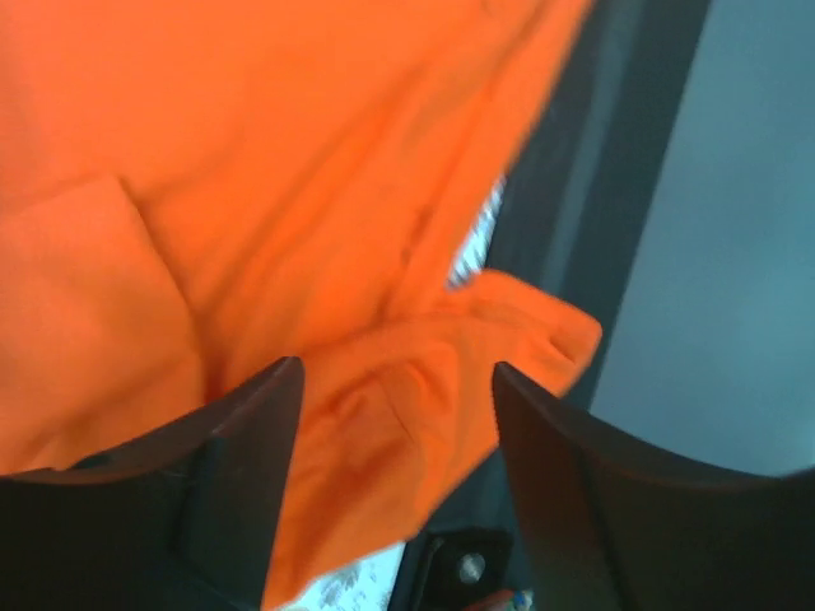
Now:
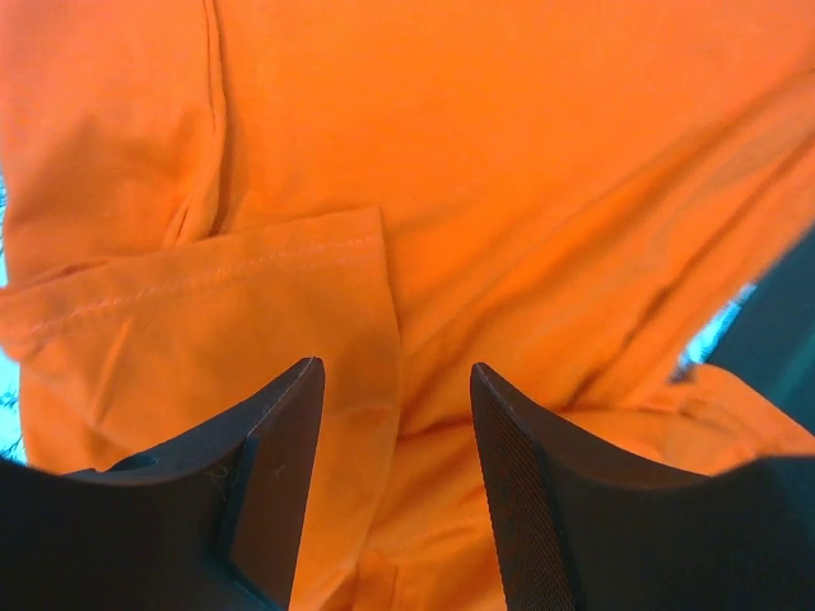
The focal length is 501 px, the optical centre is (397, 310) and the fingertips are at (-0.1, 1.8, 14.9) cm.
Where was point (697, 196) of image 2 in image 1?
[423, 122]
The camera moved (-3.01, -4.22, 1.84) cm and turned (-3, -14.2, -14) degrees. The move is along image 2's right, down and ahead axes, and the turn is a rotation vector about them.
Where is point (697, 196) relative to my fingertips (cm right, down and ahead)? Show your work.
In image 1: (423, 122)
Lens distortion: small
Corrected for the turn = (423, 122) rotated by (3, 14.2, 14) degrees = (606, 109)
Shift in x = 606 - 697 = -91 px
Pixels from centre = 606 - 397 = 209 px
Depth = (focal length * move right - pixels from centre * move ahead) / shift = (501 * (-3.01) - 209 * 1.84) / (-91) = (-1508.01 - 384.56) / (-91) = -1892.57 / (-91) = 20.8 cm
Right of the camera ~ 12.6 cm
Down from the camera ~ -4.8 cm
From the fingertips = (right, down, depth) - fingertips = (12.6, -4.8, 20.8) - (-0.1, 1.8, 14.9) = (12.7, -6.6, 5.9) cm
If I closed now, would that point be between the fingertips? no
